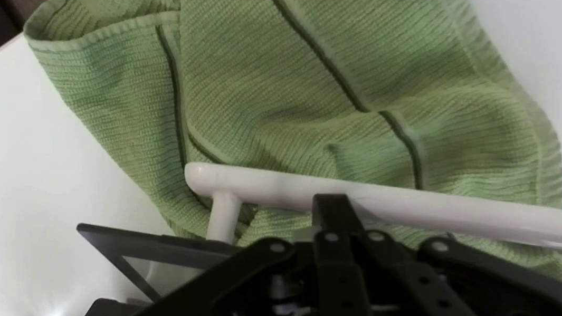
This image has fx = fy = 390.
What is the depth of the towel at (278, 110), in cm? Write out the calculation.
Real size ≈ 26.1 cm
Endpoints: (72, 110), (541, 110)
Size in pixels = 541 - 72 = 469 px
Depth = focal length · real size / size in pixels = 390 · 26.1 / 469 = 21.7 cm
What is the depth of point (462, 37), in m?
0.201
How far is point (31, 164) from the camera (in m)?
0.311
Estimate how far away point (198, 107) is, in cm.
22.1
